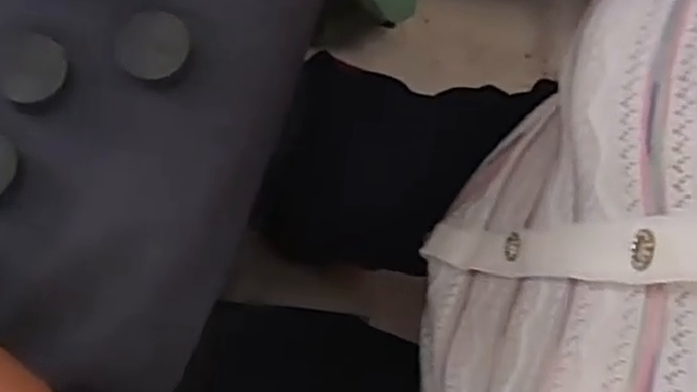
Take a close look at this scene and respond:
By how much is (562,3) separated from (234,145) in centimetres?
71.0

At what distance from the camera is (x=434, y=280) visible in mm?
387

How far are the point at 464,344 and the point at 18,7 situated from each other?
0.818 ft

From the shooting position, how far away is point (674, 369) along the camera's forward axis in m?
0.22

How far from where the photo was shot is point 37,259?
0.32m

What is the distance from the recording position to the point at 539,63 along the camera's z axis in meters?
0.94

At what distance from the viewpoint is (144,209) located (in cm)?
33.2

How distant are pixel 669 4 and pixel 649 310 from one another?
0.10 m

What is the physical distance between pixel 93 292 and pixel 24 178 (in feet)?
0.19

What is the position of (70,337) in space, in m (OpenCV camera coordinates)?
(-0.112, 0.057, 0.307)

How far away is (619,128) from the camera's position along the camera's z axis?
0.26 m

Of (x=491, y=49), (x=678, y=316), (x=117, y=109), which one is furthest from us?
(x=491, y=49)

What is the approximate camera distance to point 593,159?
0.27m

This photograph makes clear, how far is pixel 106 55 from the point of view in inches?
13.51

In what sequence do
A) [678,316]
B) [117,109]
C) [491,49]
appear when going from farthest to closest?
[491,49] → [117,109] → [678,316]

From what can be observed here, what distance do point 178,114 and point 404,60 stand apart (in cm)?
61.9

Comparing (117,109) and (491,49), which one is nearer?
(117,109)

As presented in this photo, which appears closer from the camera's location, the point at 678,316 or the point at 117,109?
the point at 678,316

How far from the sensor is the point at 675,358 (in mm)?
217

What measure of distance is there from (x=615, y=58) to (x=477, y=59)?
68.9 cm

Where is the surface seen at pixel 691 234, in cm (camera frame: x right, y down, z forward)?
(9.2, 1.0, 21.9)

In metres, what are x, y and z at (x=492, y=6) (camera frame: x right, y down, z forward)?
(0.171, -0.228, 0.961)
